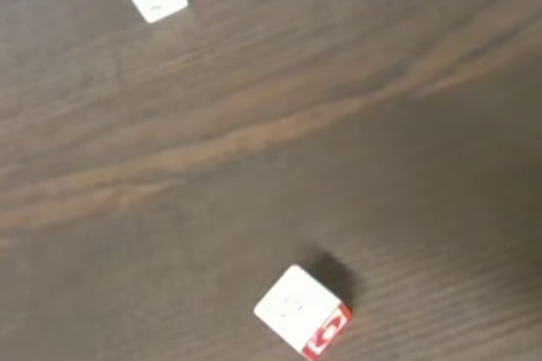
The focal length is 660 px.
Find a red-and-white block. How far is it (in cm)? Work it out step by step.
Pixel: (301, 309)
Edge pixels: (274, 287), (334, 338)
Apparent span = √((334 − 274)² + (338 − 287)²) = 79 px
Actual span ≈ 3.8 cm
Distance from the camera = focal length × actual span ÷ apparent span = 660 × 3.8 ÷ 79 = 31.7 cm
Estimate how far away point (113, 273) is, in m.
0.360
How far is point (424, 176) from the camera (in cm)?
34.7
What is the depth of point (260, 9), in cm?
41.4
